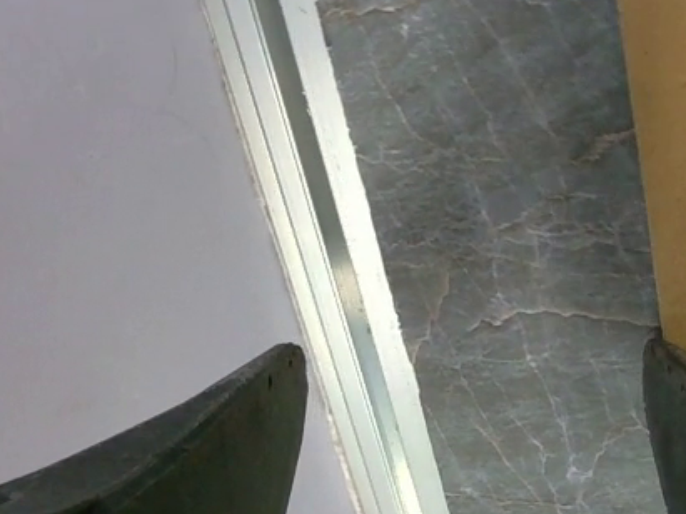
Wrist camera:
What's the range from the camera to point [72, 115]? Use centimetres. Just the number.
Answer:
21.3
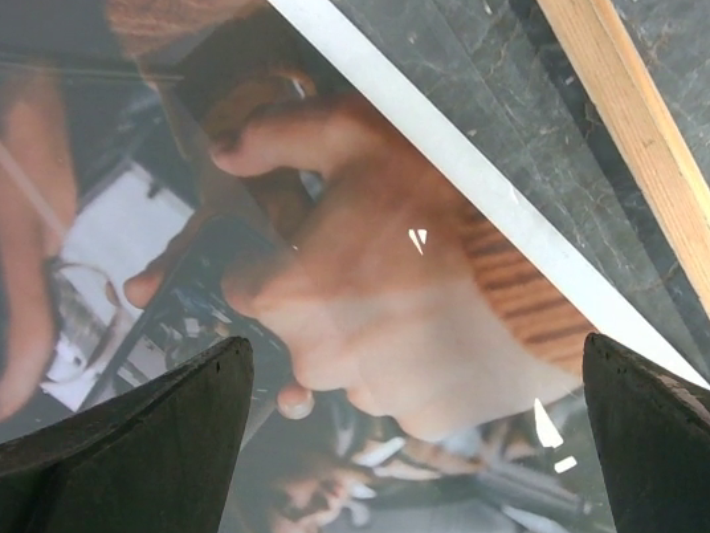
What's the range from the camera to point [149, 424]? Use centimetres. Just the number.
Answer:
9.6
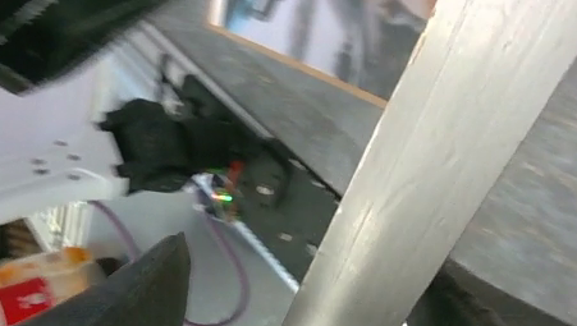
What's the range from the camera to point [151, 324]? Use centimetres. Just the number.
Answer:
10.5
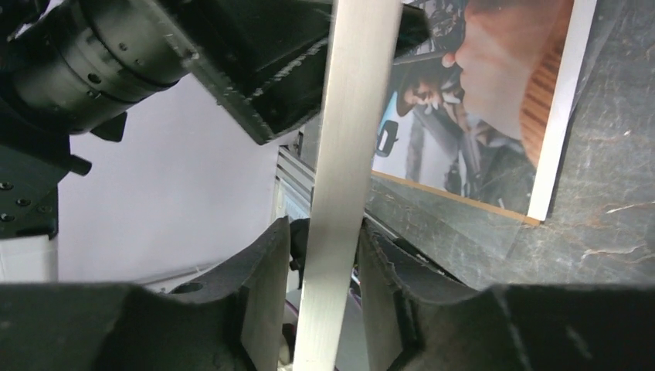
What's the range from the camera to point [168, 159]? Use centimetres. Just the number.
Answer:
62.1
